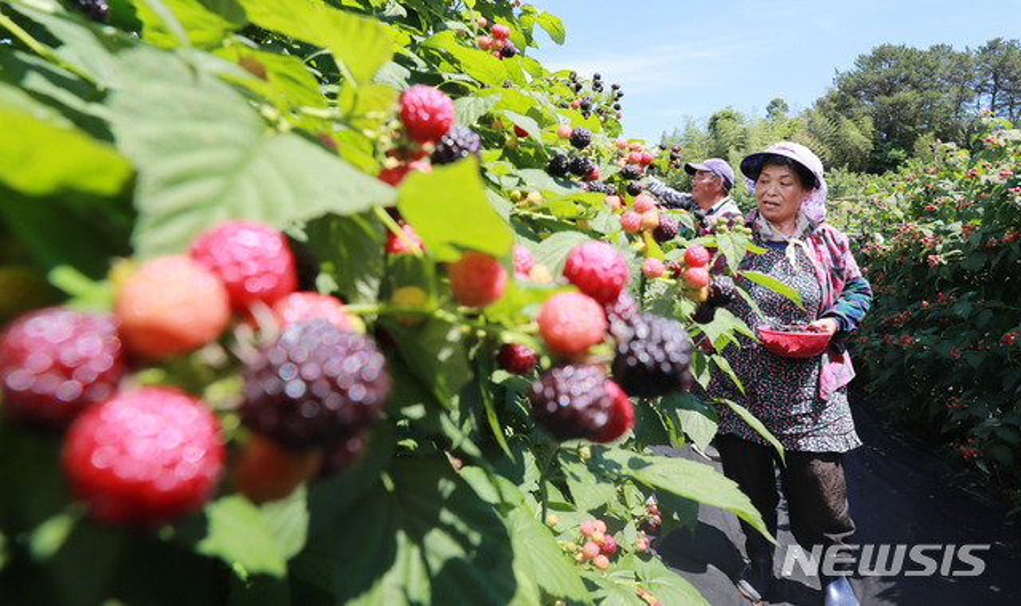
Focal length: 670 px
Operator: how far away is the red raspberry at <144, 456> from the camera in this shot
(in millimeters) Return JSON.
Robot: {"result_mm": 80}
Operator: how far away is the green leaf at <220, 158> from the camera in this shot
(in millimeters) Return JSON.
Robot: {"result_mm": 89}
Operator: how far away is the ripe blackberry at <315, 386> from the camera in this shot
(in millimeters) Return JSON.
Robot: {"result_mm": 84}
